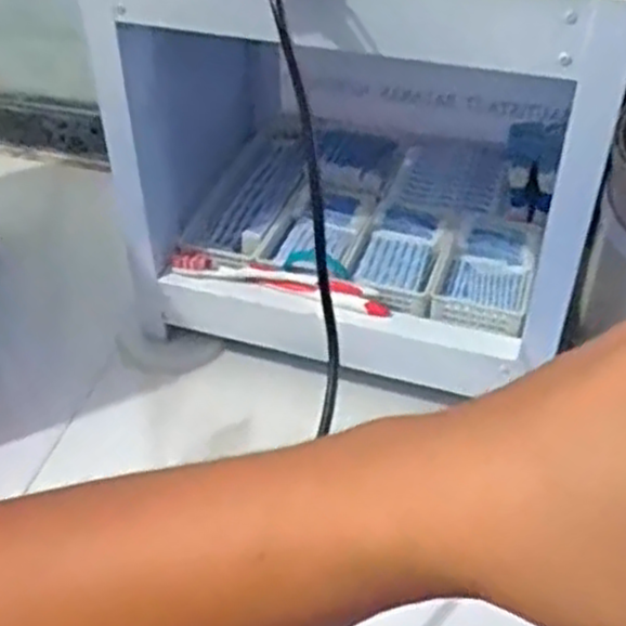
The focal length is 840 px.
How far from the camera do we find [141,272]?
0.708m

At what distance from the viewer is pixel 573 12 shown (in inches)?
18.24

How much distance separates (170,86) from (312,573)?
1.692ft

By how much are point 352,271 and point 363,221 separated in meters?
0.071

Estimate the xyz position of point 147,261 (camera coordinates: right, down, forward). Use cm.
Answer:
(-14.1, -4.4, 70.3)

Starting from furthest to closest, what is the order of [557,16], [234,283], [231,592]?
[234,283] > [557,16] > [231,592]

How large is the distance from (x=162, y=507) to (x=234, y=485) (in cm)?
2.6

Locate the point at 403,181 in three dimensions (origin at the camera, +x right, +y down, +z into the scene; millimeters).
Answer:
(86, -126, 800)

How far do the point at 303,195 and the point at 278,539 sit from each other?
0.544 m

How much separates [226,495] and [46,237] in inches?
22.82

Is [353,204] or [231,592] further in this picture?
[353,204]

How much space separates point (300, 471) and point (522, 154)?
55.2 centimetres

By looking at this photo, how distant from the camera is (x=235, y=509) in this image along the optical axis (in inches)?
10.26

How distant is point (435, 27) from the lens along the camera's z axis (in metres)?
0.503

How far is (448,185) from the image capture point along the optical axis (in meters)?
0.793

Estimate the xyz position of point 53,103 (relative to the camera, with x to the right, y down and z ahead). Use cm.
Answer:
(-31.4, -25.4, 98.8)

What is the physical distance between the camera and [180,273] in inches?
27.78

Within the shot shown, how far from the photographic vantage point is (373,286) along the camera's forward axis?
2.242 feet

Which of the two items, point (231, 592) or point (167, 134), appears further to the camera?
point (167, 134)

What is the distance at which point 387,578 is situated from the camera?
237 mm

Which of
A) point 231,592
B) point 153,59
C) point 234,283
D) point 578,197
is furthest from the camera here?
point 234,283

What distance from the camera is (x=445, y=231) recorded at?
741mm
